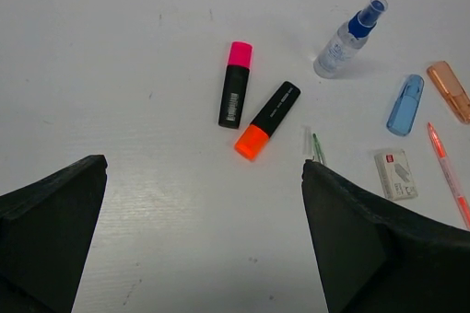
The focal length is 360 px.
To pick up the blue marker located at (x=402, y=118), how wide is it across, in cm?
Roughly 2.6 centimetres.
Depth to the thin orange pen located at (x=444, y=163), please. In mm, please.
423 millimetres from the camera.
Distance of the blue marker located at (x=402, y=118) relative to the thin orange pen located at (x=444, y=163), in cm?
approx 7.3 centimetres
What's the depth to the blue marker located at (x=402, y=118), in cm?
It's about 42.5 centimetres away.
